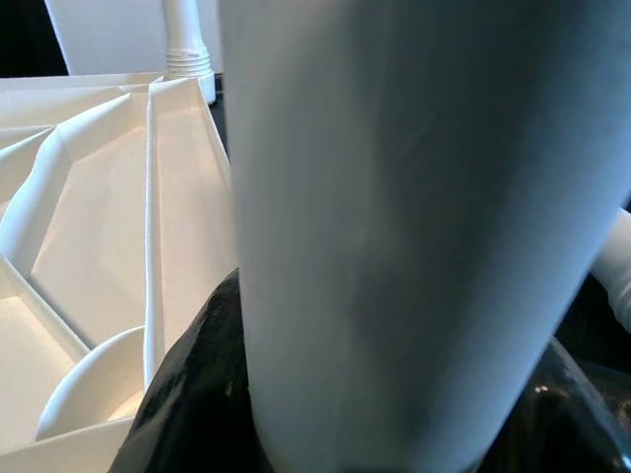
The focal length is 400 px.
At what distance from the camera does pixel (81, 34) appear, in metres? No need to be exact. 0.52
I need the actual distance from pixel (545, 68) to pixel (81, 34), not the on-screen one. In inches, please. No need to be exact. 25
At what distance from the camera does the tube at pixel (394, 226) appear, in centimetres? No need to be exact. 5
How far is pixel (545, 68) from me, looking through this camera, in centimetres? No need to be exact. 4
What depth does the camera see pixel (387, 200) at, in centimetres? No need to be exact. 5
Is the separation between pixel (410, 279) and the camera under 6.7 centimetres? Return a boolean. true
